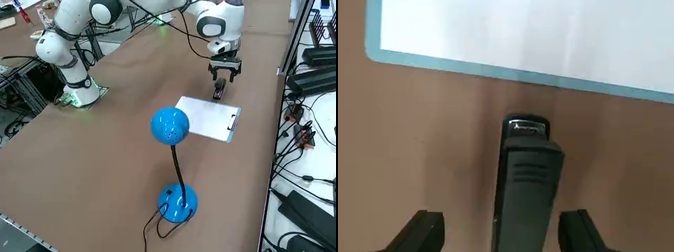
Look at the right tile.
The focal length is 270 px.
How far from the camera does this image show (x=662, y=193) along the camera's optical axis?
0.763 feet

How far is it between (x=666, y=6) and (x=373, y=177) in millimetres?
276

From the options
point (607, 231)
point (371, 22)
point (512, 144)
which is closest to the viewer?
point (512, 144)

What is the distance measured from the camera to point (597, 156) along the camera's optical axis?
0.23 m

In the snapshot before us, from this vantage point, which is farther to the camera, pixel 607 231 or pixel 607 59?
pixel 607 231

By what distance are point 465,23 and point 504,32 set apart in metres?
0.03

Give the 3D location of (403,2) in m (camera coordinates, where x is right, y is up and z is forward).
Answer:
(-0.077, 0.093, 0.209)

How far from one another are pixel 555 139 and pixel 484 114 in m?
0.06

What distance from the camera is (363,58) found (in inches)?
8.61

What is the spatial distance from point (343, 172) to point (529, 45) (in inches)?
7.34

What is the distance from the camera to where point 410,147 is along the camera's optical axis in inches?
9.03

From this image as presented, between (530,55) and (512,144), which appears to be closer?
(512,144)

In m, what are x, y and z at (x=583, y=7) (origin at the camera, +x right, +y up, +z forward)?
(0.060, 0.092, 0.208)

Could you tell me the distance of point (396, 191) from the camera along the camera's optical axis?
236 mm

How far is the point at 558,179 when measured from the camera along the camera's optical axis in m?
0.15

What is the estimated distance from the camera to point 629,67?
215 mm

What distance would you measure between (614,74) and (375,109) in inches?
7.66

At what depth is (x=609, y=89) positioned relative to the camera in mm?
218

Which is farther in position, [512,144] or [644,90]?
[644,90]

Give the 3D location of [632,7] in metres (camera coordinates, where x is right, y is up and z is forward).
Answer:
(0.099, 0.093, 0.208)

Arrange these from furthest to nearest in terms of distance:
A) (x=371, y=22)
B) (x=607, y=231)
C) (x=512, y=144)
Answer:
(x=607, y=231), (x=371, y=22), (x=512, y=144)

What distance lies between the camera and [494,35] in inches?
8.36

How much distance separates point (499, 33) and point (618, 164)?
14.7 cm
